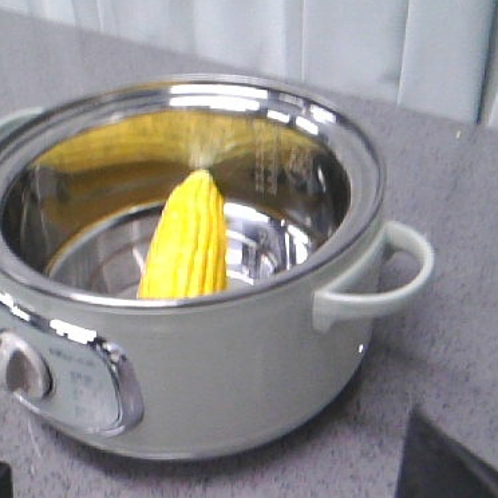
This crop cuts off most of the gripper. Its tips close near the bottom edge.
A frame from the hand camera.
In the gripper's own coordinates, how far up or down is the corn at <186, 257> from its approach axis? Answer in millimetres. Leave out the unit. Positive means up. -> -40
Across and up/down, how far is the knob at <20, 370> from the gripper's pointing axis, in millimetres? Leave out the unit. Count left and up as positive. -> 90, -80
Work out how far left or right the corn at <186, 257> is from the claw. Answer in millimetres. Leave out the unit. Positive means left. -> 5
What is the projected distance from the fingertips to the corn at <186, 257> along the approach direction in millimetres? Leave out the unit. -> 270
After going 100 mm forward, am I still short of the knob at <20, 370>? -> yes
